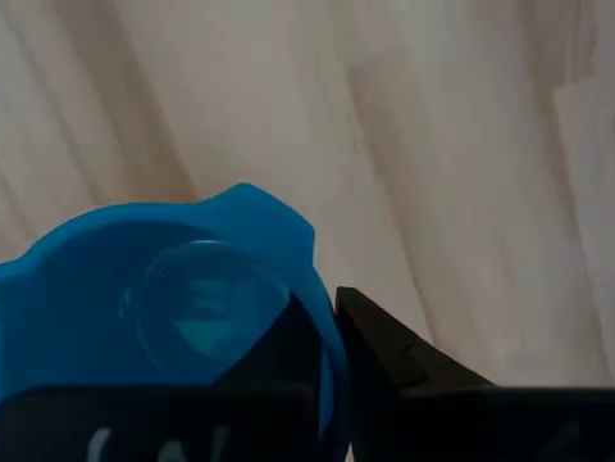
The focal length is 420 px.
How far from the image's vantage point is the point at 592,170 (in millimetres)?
310

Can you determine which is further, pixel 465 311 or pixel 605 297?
pixel 605 297

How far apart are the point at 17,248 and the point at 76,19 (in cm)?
12.4

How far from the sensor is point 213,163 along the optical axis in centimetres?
23.8

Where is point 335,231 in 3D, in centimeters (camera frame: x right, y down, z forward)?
(1.7, 0.1, 26.3)

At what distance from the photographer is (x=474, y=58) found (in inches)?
10.68

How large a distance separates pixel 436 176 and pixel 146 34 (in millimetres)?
193

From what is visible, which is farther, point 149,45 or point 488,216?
point 488,216

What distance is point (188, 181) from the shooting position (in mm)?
235

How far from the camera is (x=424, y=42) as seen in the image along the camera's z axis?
261 mm

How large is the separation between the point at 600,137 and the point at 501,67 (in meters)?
0.099

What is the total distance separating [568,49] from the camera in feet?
0.948

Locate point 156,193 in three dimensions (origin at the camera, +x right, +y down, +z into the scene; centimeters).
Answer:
(-8.5, -2.1, 23.2)

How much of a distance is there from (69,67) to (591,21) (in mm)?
334

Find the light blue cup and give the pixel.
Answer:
(145, 320)

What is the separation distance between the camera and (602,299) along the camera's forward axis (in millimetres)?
332

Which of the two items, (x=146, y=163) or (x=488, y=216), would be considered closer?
(x=146, y=163)

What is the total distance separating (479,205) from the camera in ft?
0.948
